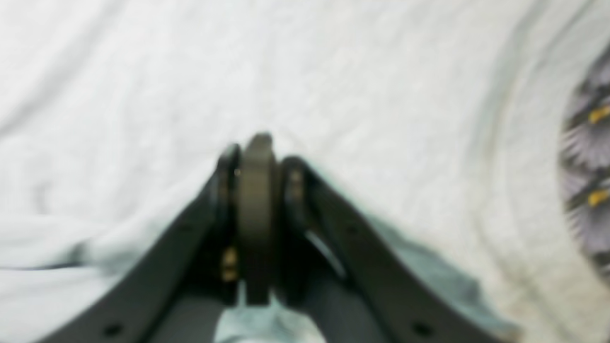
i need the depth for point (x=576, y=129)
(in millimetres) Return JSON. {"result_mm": 199}
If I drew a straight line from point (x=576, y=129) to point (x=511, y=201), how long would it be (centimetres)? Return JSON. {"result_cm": 4.5}
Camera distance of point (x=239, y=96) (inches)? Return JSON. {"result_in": 9.3}
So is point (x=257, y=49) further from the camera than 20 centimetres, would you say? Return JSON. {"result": true}
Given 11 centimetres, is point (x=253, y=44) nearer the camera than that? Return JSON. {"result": false}
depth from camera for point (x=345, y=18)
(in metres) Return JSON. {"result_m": 0.229}
